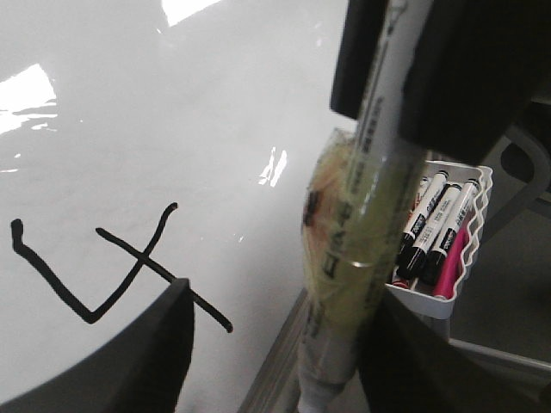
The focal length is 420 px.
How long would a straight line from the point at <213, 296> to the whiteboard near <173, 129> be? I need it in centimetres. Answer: Around 8 cm.
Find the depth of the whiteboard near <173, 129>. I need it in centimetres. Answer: Around 20 cm.
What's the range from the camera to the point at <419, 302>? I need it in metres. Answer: Around 0.39 m.
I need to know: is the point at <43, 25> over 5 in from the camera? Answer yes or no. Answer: Yes.
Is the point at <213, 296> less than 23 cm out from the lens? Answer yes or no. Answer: Yes.
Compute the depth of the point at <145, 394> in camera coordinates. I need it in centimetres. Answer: Around 8 cm.
